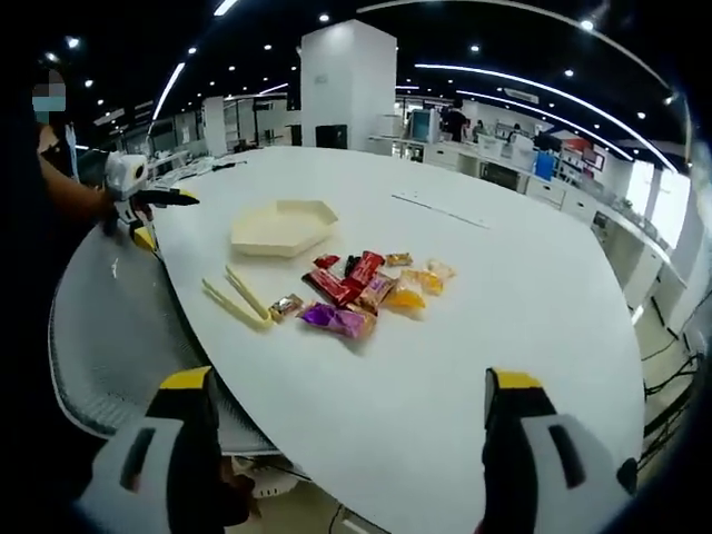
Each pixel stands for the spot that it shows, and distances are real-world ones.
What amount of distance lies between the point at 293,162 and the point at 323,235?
832 mm

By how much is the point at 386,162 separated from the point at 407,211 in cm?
62.6

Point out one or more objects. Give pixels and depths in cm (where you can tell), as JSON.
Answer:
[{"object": "pillar", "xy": [345, 82], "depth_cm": 234.5}, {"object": "chair", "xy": [112, 334]}, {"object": "container", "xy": [282, 225], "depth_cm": 47.3}]

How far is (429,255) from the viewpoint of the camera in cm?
39.7

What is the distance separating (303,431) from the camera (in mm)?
167

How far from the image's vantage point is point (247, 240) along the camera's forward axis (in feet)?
1.350

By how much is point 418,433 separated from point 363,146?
3310 millimetres

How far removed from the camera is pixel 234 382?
0.656 ft

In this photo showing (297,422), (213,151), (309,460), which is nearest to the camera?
(309,460)

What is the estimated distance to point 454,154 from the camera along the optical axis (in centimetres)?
206.4

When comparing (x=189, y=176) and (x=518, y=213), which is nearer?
(x=518, y=213)

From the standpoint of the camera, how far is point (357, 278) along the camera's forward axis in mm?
317

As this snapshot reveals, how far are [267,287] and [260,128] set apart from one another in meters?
6.685

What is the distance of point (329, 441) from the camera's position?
0.529 feet

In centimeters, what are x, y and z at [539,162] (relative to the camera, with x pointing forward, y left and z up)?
(160.9, -187.8, 107.1)

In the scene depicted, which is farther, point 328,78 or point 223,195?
point 328,78

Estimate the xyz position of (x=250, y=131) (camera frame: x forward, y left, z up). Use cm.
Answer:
(531.9, 285.1, 386.9)

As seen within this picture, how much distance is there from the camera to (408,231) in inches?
18.32
